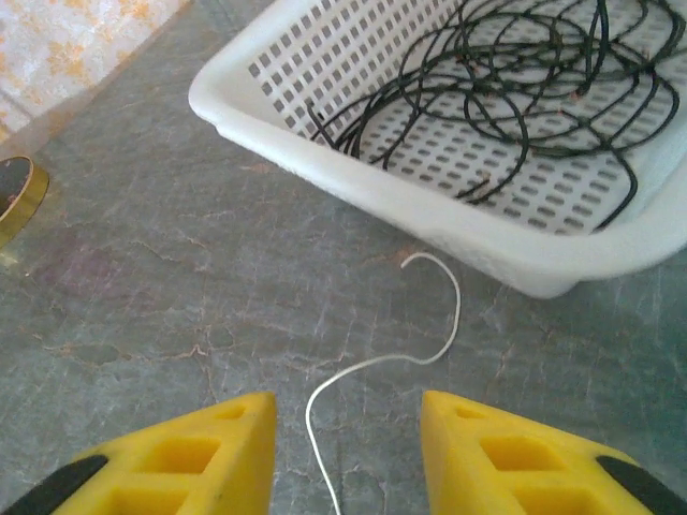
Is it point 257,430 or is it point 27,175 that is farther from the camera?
point 27,175

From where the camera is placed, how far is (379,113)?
334 mm

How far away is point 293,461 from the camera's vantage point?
0.22 m

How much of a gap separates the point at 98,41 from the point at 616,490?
2.595ft

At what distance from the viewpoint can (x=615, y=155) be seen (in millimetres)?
233

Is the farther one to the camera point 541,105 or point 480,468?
point 541,105

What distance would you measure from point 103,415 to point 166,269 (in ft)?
0.37

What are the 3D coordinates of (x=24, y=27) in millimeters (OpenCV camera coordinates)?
(-435, -305, 561)

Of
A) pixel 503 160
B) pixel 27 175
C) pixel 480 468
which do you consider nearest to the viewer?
pixel 480 468

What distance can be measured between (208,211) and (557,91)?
278 mm

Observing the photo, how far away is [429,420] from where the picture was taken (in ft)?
0.28

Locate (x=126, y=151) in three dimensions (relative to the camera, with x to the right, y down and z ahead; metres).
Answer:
(-0.245, -0.113, 0.460)

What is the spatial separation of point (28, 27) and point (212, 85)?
0.51m

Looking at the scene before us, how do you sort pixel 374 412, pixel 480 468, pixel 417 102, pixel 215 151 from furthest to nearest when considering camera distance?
1. pixel 215 151
2. pixel 417 102
3. pixel 374 412
4. pixel 480 468

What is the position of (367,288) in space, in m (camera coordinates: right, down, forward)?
(0.012, 0.021, 0.259)

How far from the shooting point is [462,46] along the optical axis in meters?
0.33

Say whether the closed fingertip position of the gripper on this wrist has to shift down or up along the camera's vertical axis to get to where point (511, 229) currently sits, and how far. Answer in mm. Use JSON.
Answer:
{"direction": "up", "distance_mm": 43}

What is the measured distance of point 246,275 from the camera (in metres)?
0.30

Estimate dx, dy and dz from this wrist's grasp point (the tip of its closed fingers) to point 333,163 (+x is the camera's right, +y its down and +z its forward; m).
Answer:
(-0.006, -0.072, 0.078)

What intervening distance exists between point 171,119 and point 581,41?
399mm

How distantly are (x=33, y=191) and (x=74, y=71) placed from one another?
266 mm

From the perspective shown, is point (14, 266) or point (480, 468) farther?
point (14, 266)

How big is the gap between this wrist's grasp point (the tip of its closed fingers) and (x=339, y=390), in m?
0.14

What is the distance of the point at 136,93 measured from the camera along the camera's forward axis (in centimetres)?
53.3

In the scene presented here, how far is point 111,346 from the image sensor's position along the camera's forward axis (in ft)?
1.00

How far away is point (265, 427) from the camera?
3.32 inches

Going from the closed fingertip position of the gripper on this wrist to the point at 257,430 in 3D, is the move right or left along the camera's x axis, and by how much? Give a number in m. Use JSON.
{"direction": "left", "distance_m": 0.017}
